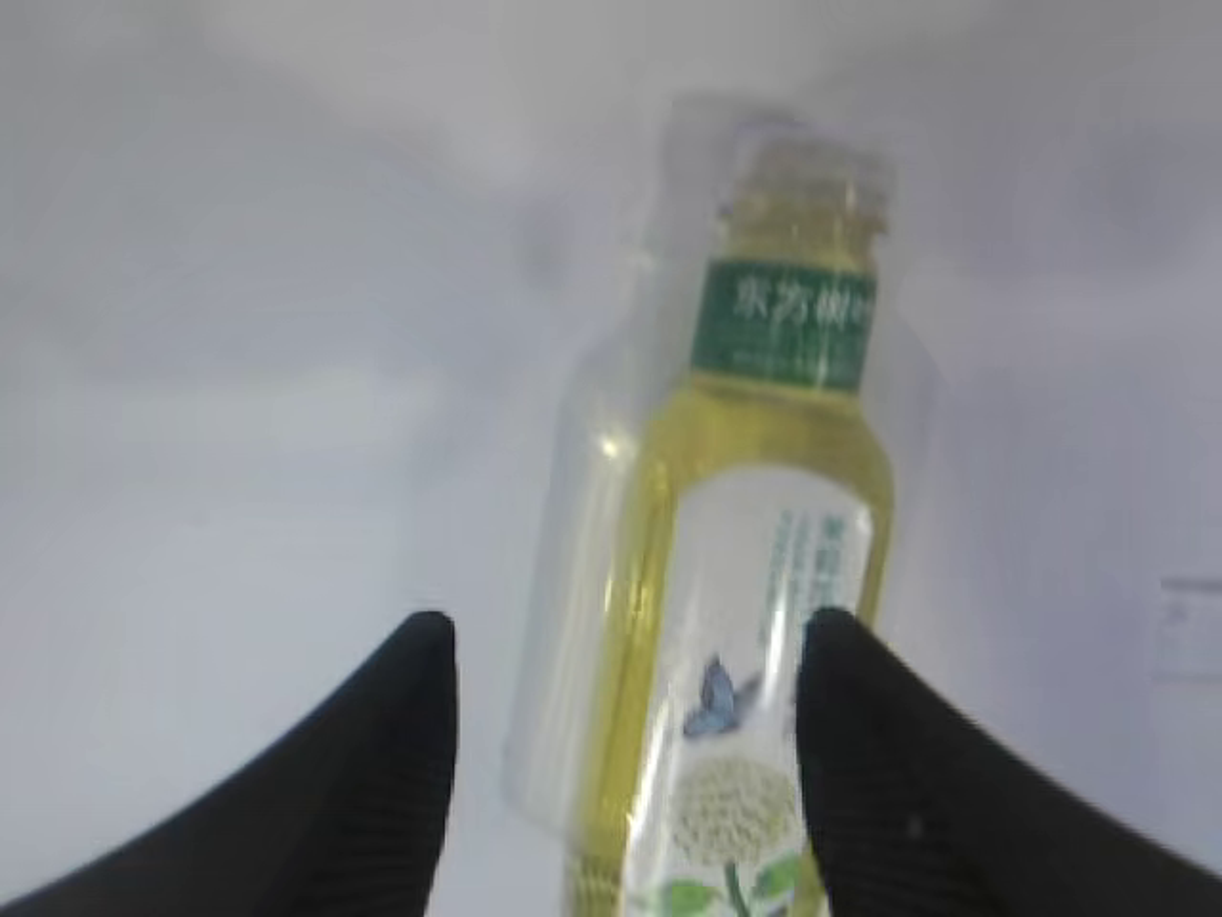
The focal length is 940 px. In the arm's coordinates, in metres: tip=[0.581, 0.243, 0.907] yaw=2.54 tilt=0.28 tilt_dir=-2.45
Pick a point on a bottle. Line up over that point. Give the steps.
Bottle: at (764, 572)
Going straight down, the gripper lands at: (583, 493)
Error right in the image ≈ 0.036 m
Error up in the image ≈ -0.007 m
Image right, in the arm's axes = (cos(yaw), sin(yaw)) = (cos(2.54), sin(2.54)) = (-0.824, 0.566)
Image up, in the arm's axes = (-sin(yaw), cos(yaw)) = (-0.566, -0.824)
Move = error right × image right + error up × image up = 0.036 × (-0.824, 0.566) + (-0.007) × (-0.566, -0.824) = (-0.026, 0.026) m
New position = tip + move = (0.581, 0.243) + (-0.026, 0.026) = (0.555, 0.269) m
Distance to move = √((-0.026)² + 0.026²) = 0.037 m
Lined up to begin with (within 0.02 m)? 0.037 ≥ 0.02, so no
